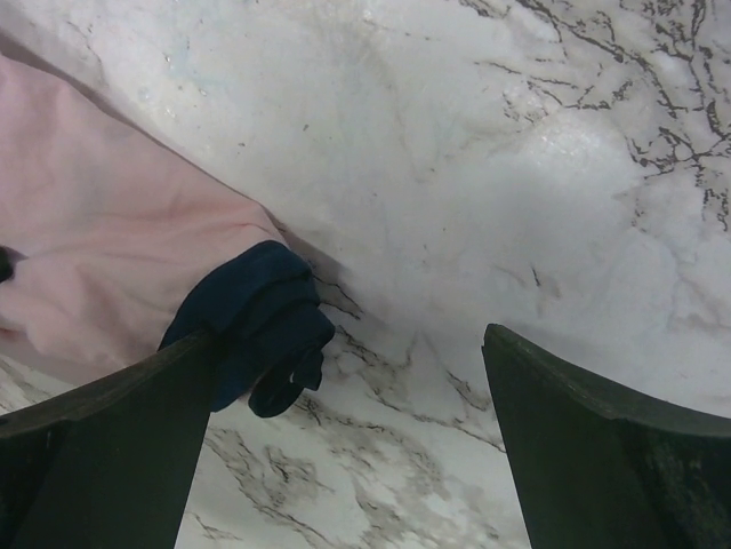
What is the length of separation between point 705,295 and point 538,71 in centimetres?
9.2

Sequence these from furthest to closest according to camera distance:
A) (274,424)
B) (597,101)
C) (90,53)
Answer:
1. (274,424)
2. (90,53)
3. (597,101)

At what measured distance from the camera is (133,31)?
0.15 m

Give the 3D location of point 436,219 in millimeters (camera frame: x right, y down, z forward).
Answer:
(23, -20, 153)

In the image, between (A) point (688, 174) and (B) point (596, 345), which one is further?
(B) point (596, 345)

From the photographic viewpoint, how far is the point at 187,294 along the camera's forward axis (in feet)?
0.52

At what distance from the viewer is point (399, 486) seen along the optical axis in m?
0.20

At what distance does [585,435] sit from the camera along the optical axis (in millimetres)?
79

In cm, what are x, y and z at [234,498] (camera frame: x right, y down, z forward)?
(-6.4, 10.6, 21.4)

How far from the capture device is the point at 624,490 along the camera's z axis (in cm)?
6.7

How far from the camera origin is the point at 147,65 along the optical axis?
6.02 inches

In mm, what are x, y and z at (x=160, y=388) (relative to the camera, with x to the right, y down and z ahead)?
(-49, 26, 105)

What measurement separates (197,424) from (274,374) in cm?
3.8

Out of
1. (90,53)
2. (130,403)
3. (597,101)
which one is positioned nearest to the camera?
(130,403)

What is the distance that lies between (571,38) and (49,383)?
0.26m

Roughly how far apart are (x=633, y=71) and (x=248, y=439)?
0.655 feet

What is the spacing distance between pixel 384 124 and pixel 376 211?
0.03m

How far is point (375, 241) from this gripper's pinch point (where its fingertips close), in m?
0.04

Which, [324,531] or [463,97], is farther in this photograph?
[324,531]

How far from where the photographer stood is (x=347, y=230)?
16.0 centimetres

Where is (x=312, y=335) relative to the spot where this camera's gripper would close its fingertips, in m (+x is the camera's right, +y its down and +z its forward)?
(-0.013, 0.000, 0.002)

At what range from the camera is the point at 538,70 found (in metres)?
0.13

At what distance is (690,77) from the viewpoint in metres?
0.13

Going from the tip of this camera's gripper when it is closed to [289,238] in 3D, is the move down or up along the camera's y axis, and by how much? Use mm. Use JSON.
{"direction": "up", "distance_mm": 34}

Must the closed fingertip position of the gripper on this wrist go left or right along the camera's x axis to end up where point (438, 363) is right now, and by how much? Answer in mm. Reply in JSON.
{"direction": "right", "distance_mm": 33}

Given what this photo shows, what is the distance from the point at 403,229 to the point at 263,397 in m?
0.08
